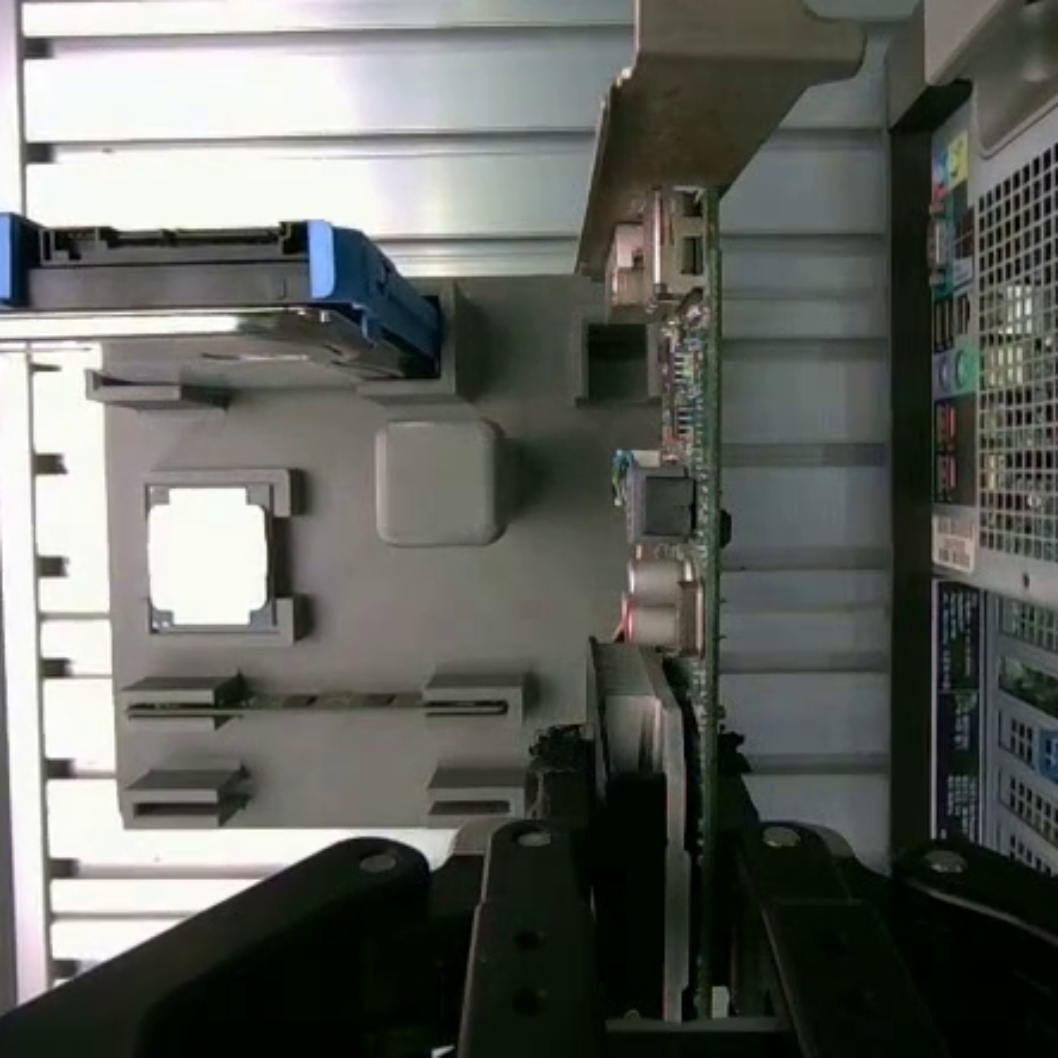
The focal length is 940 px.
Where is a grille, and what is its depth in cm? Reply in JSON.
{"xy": [1052, 260], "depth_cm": 24.8}
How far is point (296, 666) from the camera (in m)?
0.356
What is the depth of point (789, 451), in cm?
35.7
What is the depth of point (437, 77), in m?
0.355
